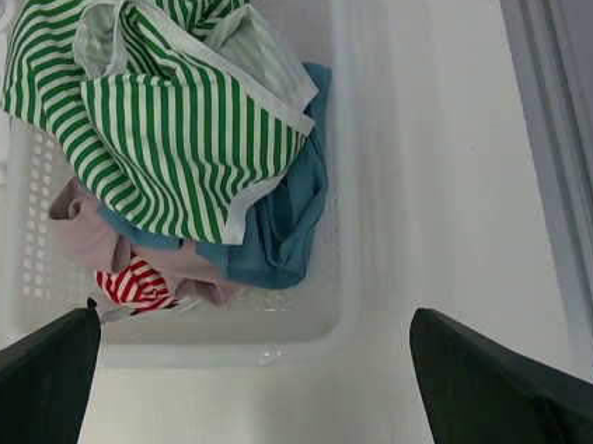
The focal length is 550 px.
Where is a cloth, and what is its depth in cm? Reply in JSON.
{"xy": [139, 116], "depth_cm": 35.5}
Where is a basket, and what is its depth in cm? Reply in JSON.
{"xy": [268, 327], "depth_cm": 48.1}
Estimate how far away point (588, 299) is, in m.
0.496
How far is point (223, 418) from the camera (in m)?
0.474
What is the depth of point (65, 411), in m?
0.125
